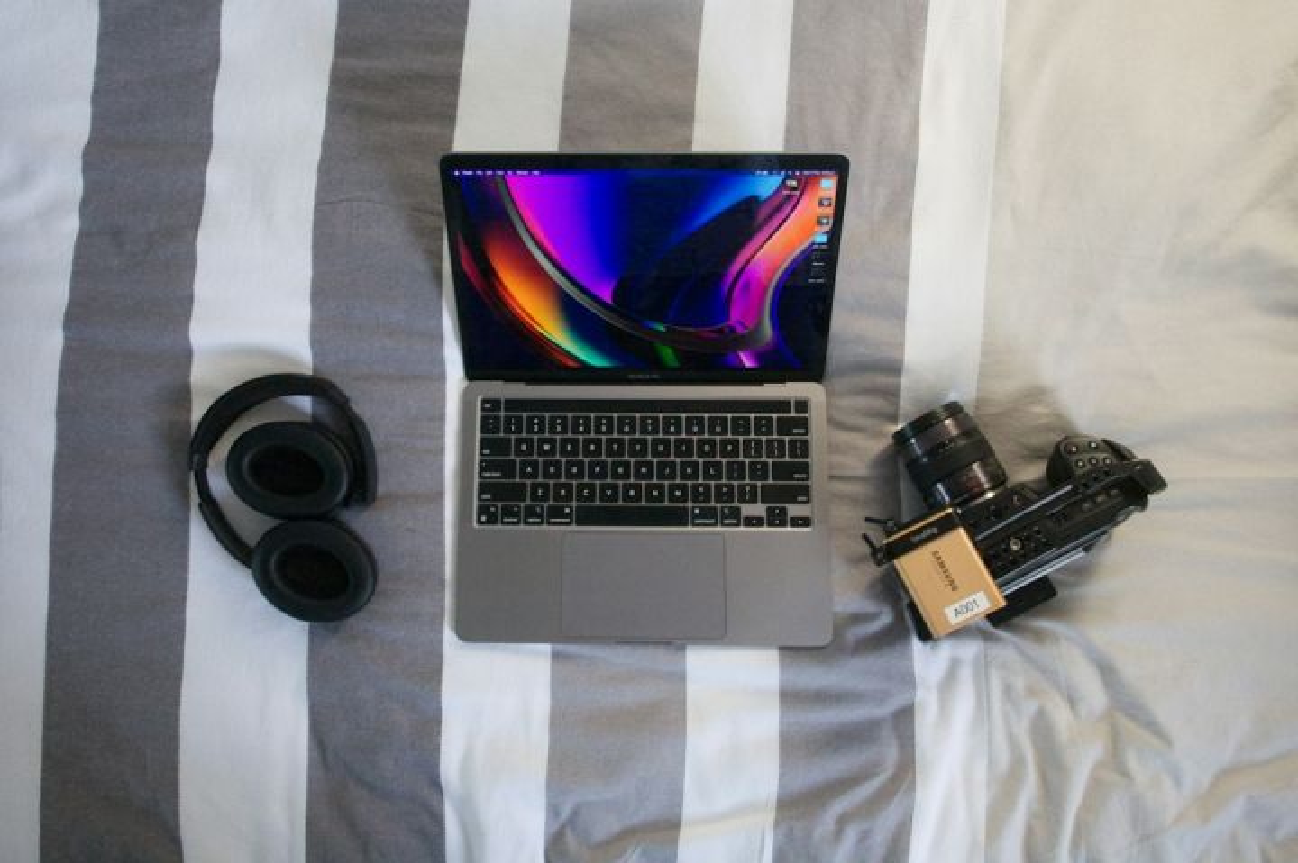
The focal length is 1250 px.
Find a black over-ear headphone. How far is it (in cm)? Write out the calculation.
Position in the image: (294, 496)
Opposite edges: (255, 379), (334, 618)
Apparent size = √((334 - 255)² + (618 - 379)²) = 252 px
Real size ≈ 19.9 cm
Depth = focal length · real size / apparent size = 1250 · 19.9 / 252 = 98.7 cm
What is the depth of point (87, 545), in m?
1.018
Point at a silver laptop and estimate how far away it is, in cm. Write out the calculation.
Position in the image: (644, 395)
Opposite edges: (640, 157), (644, 640)
Apparent size = √((644 - 640)² + (640 - 157)²) = 483 px
Real size ≈ 38.5 cm
Depth = focal length · real size / apparent size = 1250 · 38.5 / 483 = 99.6 cm
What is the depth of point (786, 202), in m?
0.929
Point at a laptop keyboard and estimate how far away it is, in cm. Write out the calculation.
Position in the image: (644, 463)
Opposite edges: (478, 460), (810, 463)
Apparent size = √((810 - 478)² + (463 - 460)²) = 332 px
Real size ≈ 26.7 cm
Depth = focal length · real size / apparent size = 1250 · 26.7 / 332 = 100.5 cm
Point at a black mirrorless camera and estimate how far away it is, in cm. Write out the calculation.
Position in the image: (1003, 514)
Opposite edges: (873, 546), (1161, 478)
Apparent size = √((1161 - 873)² + (546 - 478)²) = 296 px
Real size ≈ 22.4 cm
Depth = focal length · real size / apparent size = 1250 · 22.4 / 296 = 94.6 cm
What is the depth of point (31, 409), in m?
1.029
